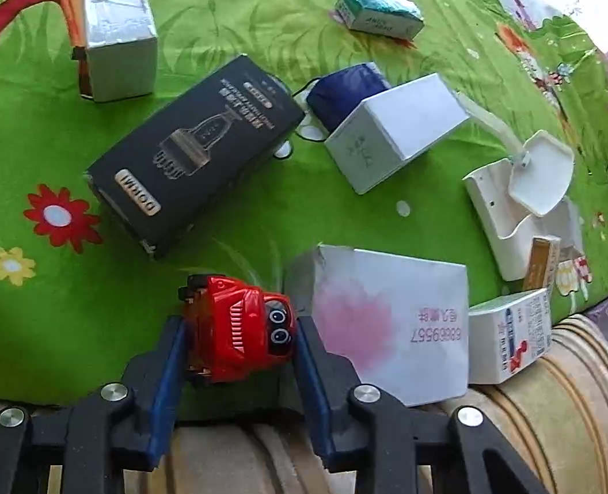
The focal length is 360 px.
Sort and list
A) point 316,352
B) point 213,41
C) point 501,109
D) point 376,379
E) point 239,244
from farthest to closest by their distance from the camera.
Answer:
point 501,109 > point 213,41 > point 239,244 > point 376,379 > point 316,352

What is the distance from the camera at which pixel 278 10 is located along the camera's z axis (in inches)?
8.50

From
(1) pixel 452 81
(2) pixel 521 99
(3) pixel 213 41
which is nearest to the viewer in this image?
(3) pixel 213 41

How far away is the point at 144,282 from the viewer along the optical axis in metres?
0.138

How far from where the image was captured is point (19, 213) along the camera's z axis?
0.344 feet

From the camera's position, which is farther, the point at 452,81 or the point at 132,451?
the point at 452,81

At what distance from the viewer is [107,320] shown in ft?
0.406

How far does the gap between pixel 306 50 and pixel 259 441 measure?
0.744ft

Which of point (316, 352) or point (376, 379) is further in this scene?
point (376, 379)

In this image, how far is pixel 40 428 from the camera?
56 mm

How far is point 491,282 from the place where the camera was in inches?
8.96

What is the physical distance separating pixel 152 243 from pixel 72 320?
4.8cm

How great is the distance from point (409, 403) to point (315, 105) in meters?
0.161

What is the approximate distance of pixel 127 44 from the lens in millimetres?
122

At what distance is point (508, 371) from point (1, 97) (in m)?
0.287

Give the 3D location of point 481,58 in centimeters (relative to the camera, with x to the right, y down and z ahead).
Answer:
(21.4, -20.7, 32.8)

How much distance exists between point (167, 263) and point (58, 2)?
7.05 inches

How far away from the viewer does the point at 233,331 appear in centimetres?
9.9

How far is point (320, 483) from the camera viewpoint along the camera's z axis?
4.41 inches

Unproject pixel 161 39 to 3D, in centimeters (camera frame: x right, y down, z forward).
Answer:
(-8.0, -12.4, 17.3)

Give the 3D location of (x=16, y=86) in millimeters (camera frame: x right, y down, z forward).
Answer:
(-130, -76, 112)

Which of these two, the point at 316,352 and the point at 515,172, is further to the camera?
the point at 515,172

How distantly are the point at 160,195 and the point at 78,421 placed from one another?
7.9cm
